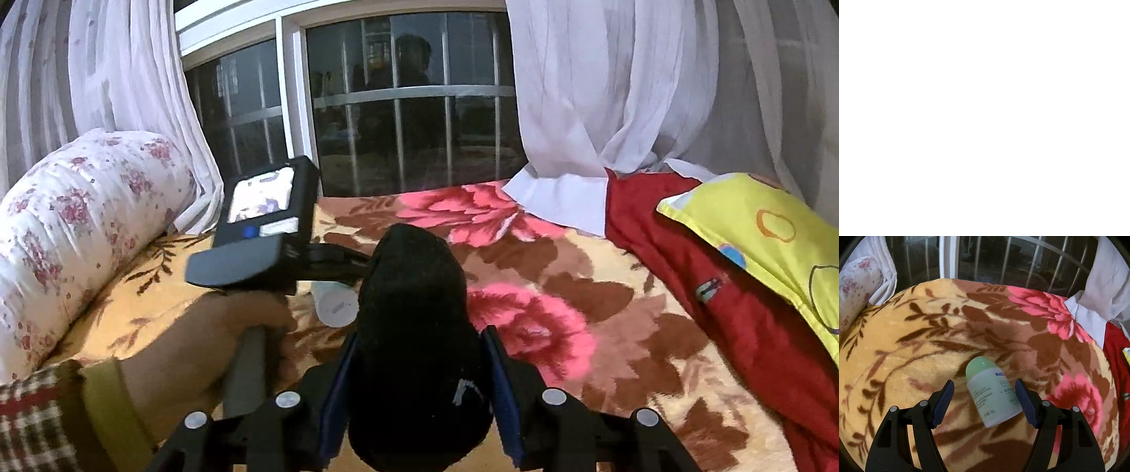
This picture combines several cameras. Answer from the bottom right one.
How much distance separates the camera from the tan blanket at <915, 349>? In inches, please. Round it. 7in
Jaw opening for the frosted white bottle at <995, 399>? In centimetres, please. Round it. 4cm
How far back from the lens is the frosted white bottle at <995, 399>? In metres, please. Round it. 0.10m
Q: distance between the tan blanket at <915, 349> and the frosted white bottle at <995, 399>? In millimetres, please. 156mm
